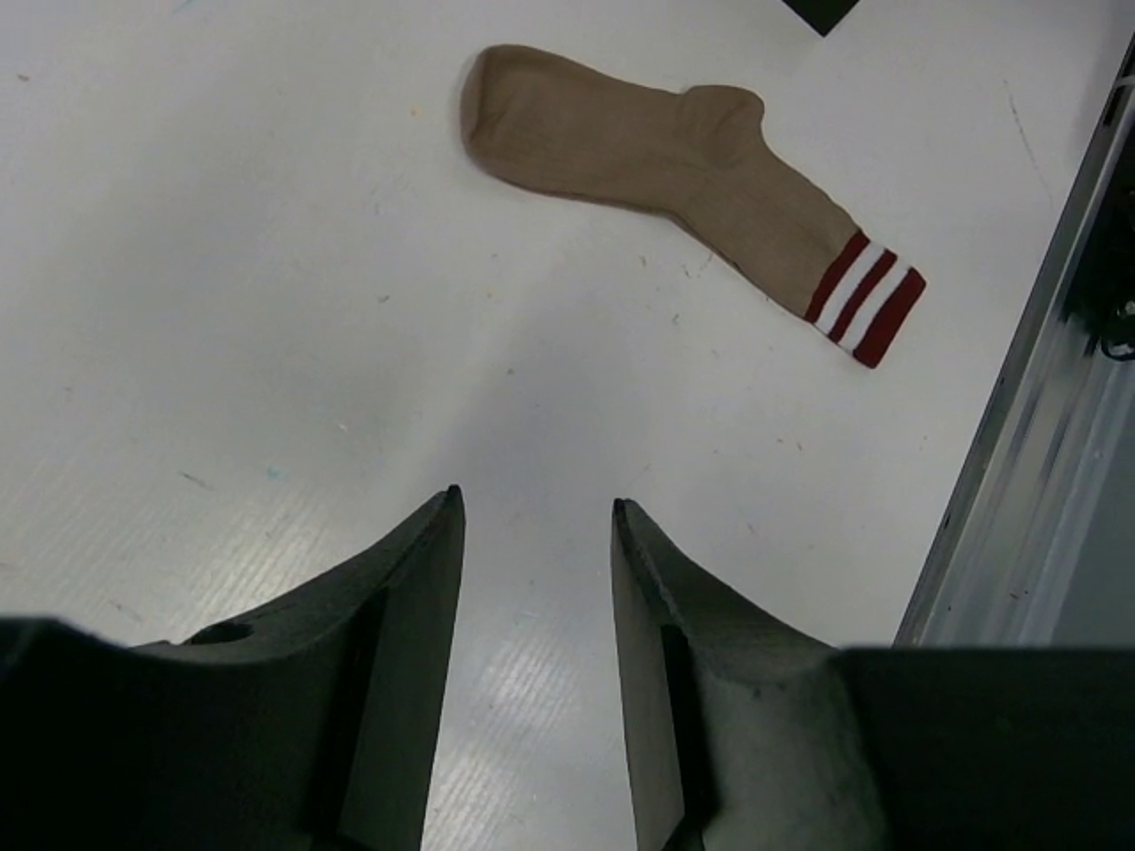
Jaw opening for the cuff?
1) 6 centimeters
2) 8 centimeters
Answer: 1) 6 centimeters
camera to the cuff distance pls
1) 21 centimeters
2) 43 centimeters
Answer: 2) 43 centimeters
Camera-to-tan-brown ribbed fabric sock range?
1) 186 centimeters
2) 18 centimeters
3) 39 centimeters
4) 85 centimeters
Answer: 3) 39 centimeters
